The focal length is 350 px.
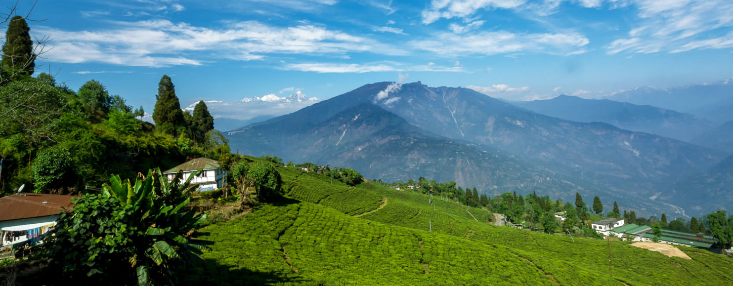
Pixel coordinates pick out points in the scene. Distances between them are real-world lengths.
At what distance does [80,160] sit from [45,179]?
4.57 m

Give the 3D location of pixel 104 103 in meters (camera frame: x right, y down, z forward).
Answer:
(-50.57, -7.66, 69.32)

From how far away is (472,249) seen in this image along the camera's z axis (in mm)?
42888

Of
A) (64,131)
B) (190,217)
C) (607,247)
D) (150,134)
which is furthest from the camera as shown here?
(607,247)

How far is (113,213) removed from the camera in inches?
501

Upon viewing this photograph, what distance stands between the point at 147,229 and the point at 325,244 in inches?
875

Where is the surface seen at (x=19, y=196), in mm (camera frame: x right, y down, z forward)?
(-23387, 3586, 24707)

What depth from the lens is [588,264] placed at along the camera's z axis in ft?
185

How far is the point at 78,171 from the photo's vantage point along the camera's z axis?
106 feet

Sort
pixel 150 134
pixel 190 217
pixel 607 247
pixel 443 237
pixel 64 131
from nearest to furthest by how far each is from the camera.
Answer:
pixel 190 217 < pixel 64 131 < pixel 443 237 < pixel 150 134 < pixel 607 247

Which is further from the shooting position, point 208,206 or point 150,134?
point 150,134

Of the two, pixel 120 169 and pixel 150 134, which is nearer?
pixel 120 169

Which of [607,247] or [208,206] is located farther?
[607,247]

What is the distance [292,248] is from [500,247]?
1306 inches

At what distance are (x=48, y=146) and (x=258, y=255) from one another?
21.3 meters

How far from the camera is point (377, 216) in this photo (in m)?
71.1

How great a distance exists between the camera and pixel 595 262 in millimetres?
59248

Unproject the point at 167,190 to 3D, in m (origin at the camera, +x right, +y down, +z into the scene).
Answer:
(-8.14, 1.94, 14.77)

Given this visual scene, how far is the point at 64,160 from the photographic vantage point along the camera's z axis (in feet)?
99.6

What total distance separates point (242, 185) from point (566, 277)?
38774mm

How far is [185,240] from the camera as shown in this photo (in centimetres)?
1353

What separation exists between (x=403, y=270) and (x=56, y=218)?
25.7 metres

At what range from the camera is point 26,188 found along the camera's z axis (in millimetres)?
30526
